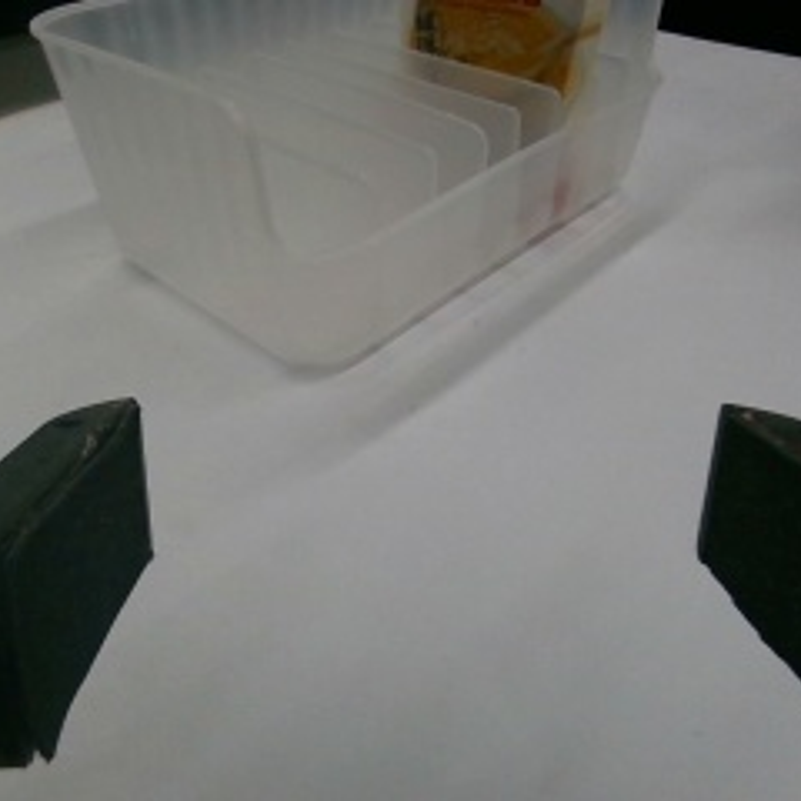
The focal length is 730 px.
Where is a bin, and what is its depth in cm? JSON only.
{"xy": [198, 185], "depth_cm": 22.7}
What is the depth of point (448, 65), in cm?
29.0
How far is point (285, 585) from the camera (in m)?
0.188
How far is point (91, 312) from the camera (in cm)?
28.1
